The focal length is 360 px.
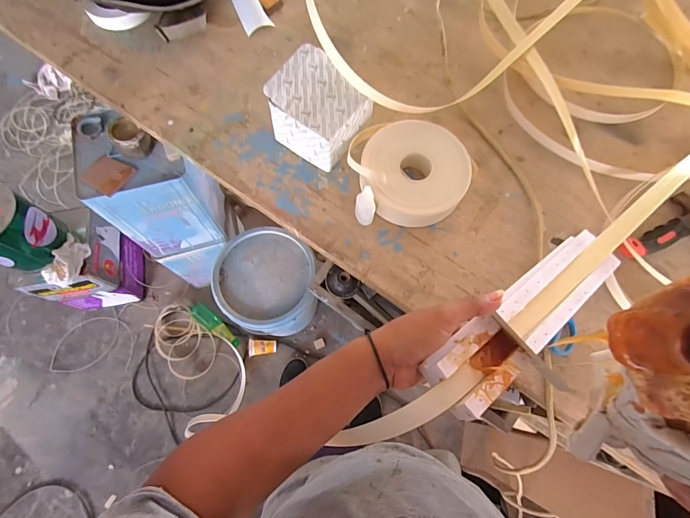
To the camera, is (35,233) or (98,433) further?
(98,433)

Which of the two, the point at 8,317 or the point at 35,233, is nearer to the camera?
the point at 35,233

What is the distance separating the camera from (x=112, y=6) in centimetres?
71.8

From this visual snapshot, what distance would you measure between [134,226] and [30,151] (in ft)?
4.18

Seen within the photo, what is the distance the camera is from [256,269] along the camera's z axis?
1.08 meters

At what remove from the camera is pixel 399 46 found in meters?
0.74

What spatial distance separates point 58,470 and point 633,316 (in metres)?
1.68

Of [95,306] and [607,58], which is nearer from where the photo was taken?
[607,58]

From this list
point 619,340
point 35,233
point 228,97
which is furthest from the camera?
point 35,233

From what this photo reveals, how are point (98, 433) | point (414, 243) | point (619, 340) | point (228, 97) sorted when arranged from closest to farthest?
1. point (619, 340)
2. point (414, 243)
3. point (228, 97)
4. point (98, 433)

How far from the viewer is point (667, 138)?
0.68 m

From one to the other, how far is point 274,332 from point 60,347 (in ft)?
2.69

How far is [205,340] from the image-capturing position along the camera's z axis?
1363mm

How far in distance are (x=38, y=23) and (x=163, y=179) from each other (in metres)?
0.39

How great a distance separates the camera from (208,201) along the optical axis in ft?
3.19

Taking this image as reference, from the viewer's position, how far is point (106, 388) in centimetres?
130.1

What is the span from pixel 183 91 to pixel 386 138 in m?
0.41

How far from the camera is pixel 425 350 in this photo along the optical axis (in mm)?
318

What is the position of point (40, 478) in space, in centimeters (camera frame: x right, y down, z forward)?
(-102.5, 73.9, 122.5)

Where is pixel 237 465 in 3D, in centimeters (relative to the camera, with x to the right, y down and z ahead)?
(-8.5, 16.4, 28.8)

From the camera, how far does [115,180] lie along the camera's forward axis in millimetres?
807

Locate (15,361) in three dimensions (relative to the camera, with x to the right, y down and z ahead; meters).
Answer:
(-1.215, 0.377, 1.344)

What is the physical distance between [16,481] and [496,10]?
1.92m
